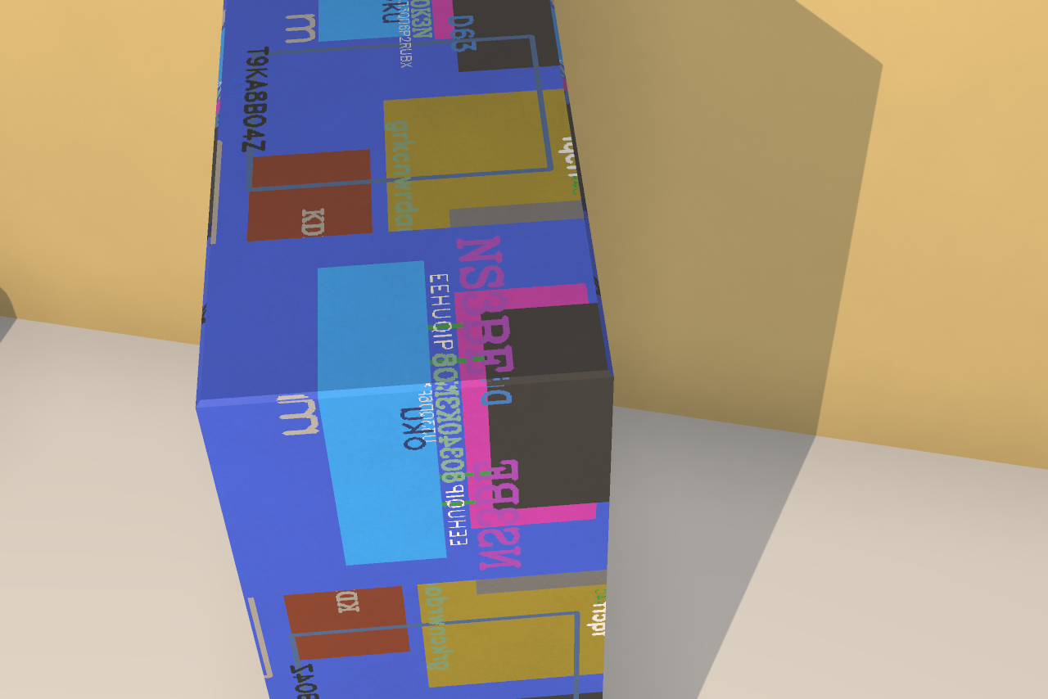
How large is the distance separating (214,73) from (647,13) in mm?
122

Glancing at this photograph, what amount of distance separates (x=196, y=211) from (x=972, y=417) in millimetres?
236

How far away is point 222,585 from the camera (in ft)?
1.525

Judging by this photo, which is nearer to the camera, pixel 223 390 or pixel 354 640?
pixel 223 390

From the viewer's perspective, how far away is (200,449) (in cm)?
49.9

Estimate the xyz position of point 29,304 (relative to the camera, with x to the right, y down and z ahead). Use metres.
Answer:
(-0.161, -0.015, 0.531)

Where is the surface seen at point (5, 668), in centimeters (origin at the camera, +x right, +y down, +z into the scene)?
(-14.2, 8.7, 44.8)

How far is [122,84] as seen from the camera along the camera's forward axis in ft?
1.479

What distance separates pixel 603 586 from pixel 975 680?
0.191 m

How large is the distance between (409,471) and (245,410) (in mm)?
29

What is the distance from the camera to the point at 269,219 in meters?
0.271

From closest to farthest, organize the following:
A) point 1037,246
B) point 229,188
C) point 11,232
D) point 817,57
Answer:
point 229,188
point 817,57
point 1037,246
point 11,232

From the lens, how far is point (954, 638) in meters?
0.449

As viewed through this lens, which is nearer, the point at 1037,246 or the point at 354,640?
the point at 354,640

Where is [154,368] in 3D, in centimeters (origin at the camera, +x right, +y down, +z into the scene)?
(-11.8, 0.6, 52.1)

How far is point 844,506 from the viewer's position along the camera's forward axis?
0.480 m

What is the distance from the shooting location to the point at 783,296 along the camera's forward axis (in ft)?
1.503

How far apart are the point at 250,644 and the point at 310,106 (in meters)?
0.207

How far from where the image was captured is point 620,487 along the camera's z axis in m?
0.486

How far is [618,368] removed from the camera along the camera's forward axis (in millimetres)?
494

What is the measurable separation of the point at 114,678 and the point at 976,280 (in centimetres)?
25.7

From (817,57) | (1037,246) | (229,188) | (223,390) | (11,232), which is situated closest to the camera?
(223,390)

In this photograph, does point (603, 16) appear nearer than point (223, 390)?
No
